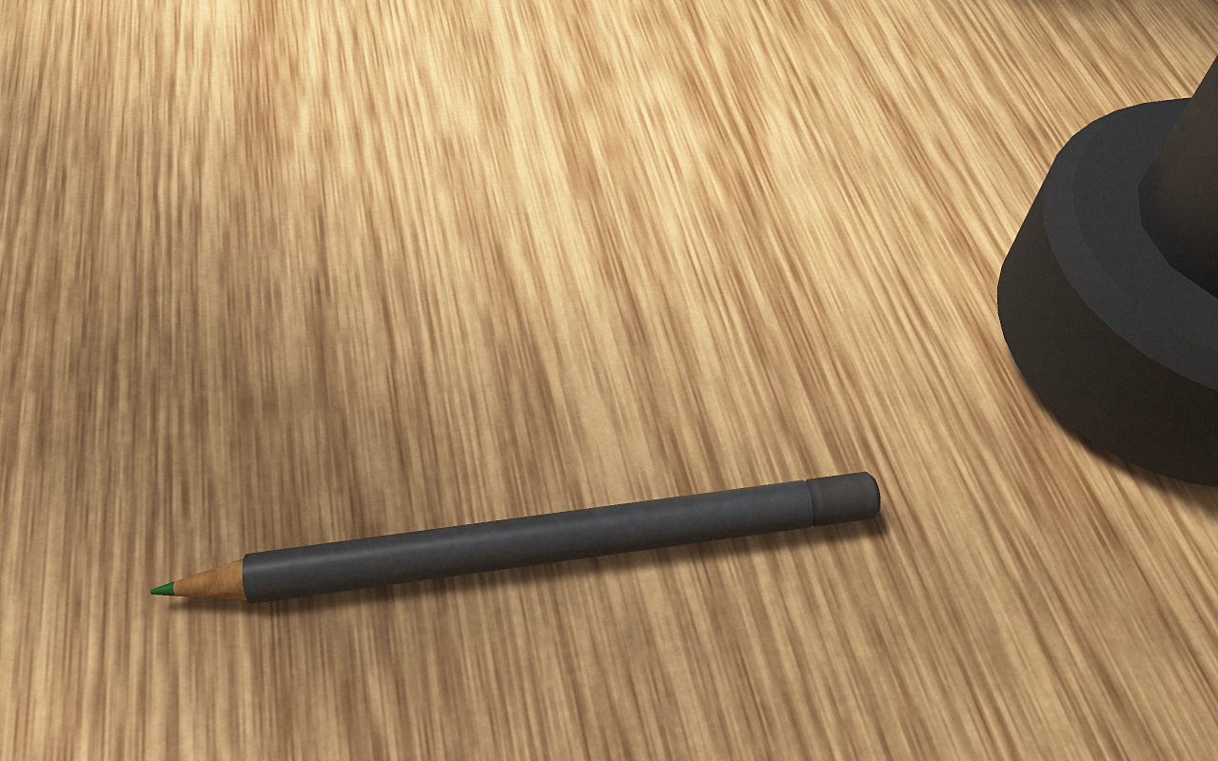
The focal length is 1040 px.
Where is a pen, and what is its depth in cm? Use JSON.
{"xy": [535, 539], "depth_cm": 18.1}
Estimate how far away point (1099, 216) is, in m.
0.187
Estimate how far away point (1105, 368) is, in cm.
18.4
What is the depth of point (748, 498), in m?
0.185
